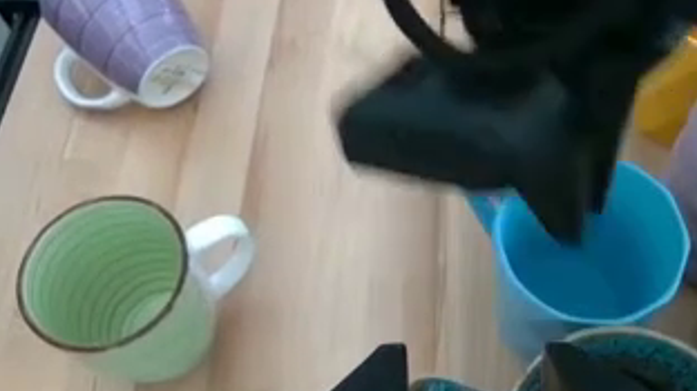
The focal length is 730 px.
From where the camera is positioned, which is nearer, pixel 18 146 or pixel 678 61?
pixel 678 61

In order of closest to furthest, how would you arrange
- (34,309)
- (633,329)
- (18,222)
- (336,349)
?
(633,329) < (34,309) < (336,349) < (18,222)

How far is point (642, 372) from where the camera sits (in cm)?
30.1

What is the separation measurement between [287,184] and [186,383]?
0.153 m

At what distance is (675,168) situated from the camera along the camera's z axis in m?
0.375

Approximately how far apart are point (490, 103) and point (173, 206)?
377 mm

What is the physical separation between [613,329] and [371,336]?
19.1 centimetres

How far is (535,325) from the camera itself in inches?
12.95

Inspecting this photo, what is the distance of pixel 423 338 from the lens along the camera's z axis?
1.488ft

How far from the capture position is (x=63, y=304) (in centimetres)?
40.3

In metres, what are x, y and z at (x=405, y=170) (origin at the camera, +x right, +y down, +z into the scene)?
(0.016, -0.006, 0.198)

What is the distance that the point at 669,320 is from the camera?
399 mm

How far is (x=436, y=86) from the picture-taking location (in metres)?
0.192

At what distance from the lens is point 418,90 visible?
0.193 m

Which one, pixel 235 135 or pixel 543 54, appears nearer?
pixel 543 54

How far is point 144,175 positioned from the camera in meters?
0.540

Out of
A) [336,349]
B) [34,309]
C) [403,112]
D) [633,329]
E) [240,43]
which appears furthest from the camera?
[240,43]

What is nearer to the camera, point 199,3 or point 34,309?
point 34,309

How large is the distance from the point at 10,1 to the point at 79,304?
336 millimetres

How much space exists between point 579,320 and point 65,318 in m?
0.270

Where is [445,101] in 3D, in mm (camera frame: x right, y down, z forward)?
(25, -24, 186)

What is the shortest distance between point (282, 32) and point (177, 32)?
100mm

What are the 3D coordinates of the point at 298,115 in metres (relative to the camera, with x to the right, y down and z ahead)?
(-0.036, -0.059, 0.554)
